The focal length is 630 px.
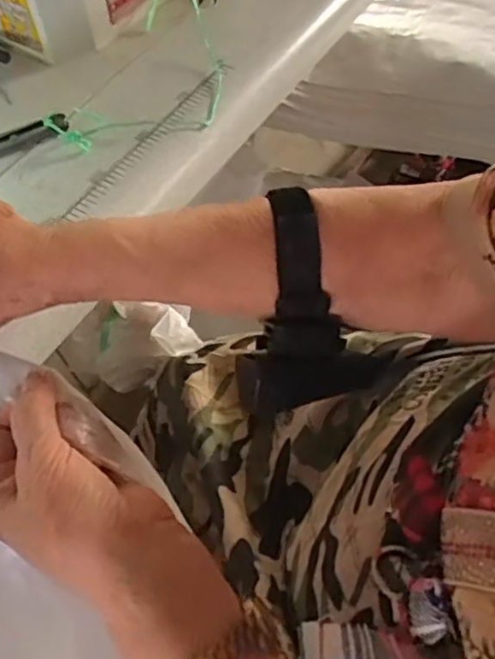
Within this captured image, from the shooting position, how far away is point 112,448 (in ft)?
1.02

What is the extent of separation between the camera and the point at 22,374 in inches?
12.69

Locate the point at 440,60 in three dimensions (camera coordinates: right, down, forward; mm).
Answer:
(223, -311, 711)

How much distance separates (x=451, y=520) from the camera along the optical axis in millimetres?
268

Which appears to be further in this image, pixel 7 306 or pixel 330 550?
pixel 330 550

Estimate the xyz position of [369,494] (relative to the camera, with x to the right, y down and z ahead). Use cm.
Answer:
(7.2, 9.7, 38.3)

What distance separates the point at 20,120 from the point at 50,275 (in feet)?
0.68

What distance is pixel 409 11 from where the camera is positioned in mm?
765

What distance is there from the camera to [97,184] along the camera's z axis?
422 mm

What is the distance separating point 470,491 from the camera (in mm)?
265

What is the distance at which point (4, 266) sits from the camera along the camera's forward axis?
30.0 cm

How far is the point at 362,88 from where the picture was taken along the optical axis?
0.73 m

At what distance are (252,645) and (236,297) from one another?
0.515ft

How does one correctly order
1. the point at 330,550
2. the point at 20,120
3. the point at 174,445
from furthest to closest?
the point at 174,445 > the point at 20,120 > the point at 330,550

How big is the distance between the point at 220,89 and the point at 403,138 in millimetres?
349

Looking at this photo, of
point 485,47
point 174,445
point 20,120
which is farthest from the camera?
point 485,47

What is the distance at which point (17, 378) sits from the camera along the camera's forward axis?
1.055 feet

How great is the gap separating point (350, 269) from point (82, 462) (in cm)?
15.6

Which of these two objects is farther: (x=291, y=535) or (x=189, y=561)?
(x=291, y=535)

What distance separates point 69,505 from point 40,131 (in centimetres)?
28.6

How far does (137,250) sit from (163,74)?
0.766 feet

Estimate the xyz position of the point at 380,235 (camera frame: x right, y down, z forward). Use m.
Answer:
(0.066, -0.047, 0.311)

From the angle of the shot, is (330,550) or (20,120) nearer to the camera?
(330,550)
